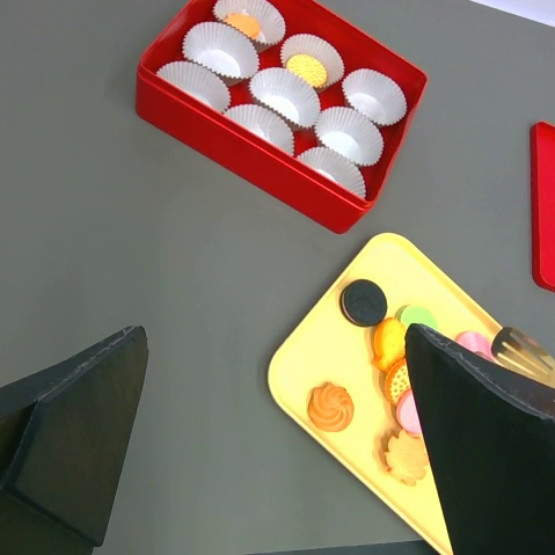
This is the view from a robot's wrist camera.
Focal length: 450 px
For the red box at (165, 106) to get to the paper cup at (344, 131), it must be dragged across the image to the right.
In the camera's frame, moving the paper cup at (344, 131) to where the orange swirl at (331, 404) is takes 1.1 inches to the left, 10.5 inches down and 4.0 inches back.
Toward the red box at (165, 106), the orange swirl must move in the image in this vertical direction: up.
